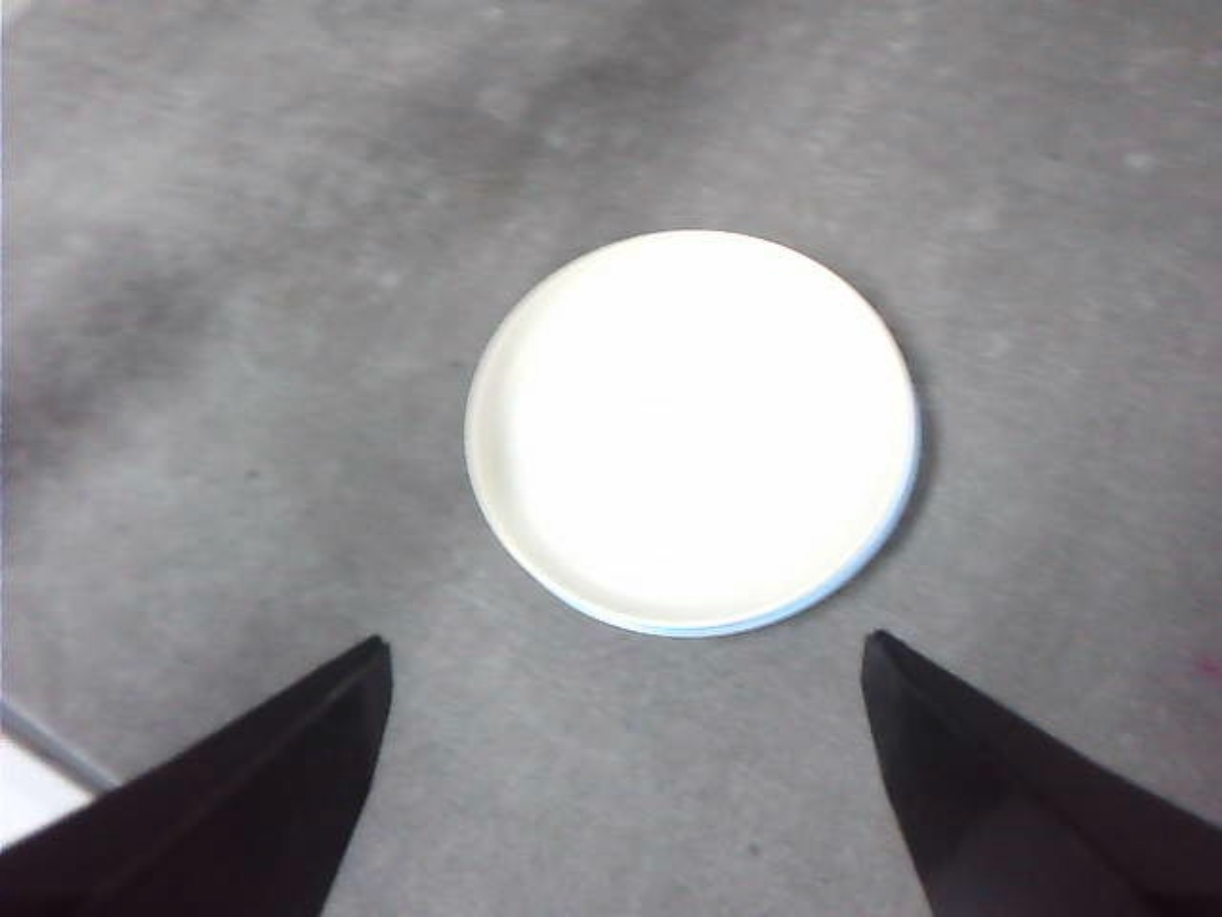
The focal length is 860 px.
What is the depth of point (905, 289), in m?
0.445
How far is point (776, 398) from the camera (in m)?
0.425
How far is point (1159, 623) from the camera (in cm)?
35.1
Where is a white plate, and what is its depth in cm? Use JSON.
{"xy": [692, 430], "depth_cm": 42.4}
